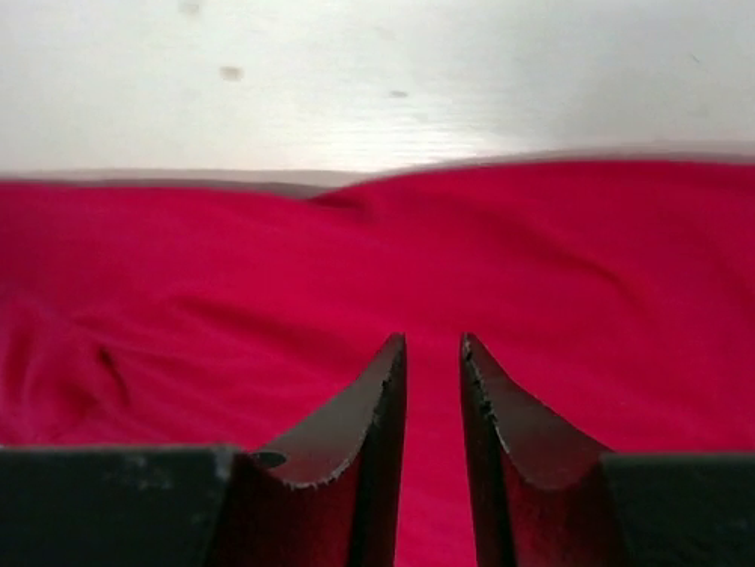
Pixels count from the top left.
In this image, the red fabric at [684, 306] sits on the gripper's right.
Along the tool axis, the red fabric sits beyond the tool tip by 0.030 m.
